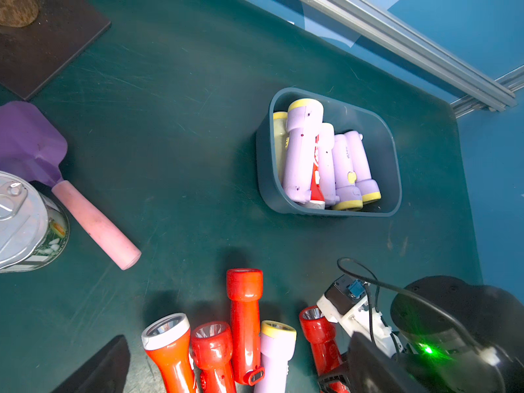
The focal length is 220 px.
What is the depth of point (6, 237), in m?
0.168
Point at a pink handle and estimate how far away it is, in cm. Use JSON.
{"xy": [109, 238], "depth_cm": 22.2}
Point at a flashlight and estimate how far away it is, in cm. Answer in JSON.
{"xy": [166, 334], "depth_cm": 21.1}
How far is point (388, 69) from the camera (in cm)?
50.9
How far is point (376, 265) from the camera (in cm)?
39.9
